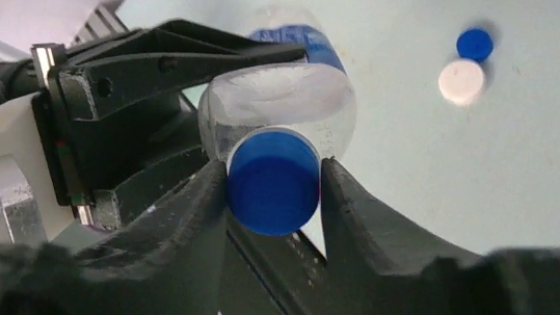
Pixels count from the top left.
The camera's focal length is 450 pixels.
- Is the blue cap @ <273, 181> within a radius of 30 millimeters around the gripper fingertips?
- yep
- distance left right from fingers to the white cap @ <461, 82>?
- For the white cap @ <461, 82>: 167 millimeters right.
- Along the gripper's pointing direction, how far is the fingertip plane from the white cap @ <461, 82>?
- The white cap @ <461, 82>: 195 millimeters.
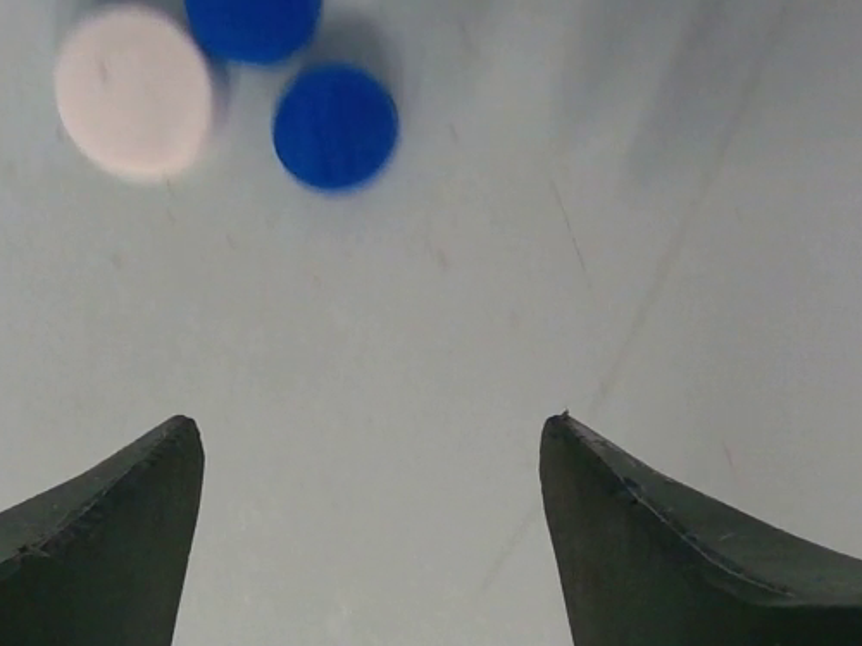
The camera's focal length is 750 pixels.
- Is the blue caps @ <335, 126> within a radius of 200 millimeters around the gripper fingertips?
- yep
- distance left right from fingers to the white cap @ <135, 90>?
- For the white cap @ <135, 90>: 55 millimeters left.
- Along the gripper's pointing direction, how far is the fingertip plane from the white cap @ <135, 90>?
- The white cap @ <135, 90>: 77 millimeters.
